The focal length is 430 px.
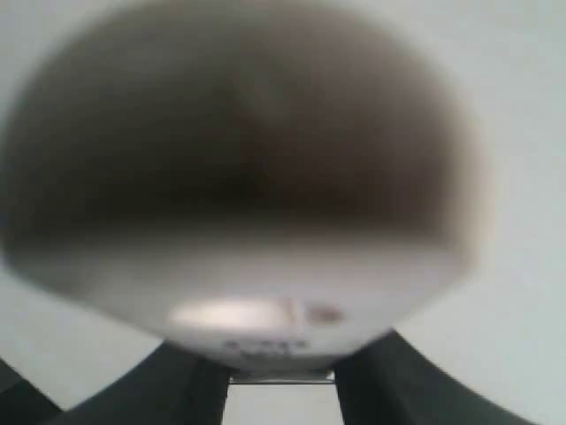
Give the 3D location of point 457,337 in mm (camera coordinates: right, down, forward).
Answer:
(139, 112, 346)

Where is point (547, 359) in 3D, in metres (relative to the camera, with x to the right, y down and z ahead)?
(0.204, 0.125, 0.337)

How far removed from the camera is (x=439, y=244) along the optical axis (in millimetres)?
359

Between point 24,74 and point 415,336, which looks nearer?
point 415,336

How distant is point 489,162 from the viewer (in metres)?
0.376

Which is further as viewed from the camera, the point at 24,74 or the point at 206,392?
the point at 24,74

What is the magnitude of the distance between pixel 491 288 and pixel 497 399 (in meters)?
0.083

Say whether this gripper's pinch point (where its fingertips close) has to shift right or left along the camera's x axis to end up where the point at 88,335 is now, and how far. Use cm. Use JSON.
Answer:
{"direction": "left", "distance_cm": 16.5}

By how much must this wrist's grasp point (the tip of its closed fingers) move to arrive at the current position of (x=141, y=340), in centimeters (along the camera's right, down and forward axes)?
(-11.8, 8.8, 24.7)

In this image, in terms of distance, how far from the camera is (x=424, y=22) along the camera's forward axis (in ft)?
1.343

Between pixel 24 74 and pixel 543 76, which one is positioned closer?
pixel 543 76

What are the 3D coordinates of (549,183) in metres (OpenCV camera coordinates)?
(0.224, -0.010, 0.367)

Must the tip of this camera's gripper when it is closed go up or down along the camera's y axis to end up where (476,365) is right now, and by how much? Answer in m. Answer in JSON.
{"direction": "down", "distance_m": 0.098}

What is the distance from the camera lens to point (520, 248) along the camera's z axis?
0.358 m

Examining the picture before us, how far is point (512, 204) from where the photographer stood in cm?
36.6

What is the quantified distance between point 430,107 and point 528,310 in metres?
0.183

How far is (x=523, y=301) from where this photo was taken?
348 millimetres

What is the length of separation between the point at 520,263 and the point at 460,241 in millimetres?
49

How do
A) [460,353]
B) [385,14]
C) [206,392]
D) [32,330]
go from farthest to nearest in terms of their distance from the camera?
[385,14] > [32,330] > [460,353] > [206,392]

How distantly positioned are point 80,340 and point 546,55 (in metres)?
0.476

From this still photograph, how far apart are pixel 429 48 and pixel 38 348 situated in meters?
0.433

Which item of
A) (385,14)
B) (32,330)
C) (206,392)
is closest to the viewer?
(206,392)

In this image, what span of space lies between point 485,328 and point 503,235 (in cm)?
7.7

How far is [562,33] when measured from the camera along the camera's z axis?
0.394 meters

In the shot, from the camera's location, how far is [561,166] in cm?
37.0

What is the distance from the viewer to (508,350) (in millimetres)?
341

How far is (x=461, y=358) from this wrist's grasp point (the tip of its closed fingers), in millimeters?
278
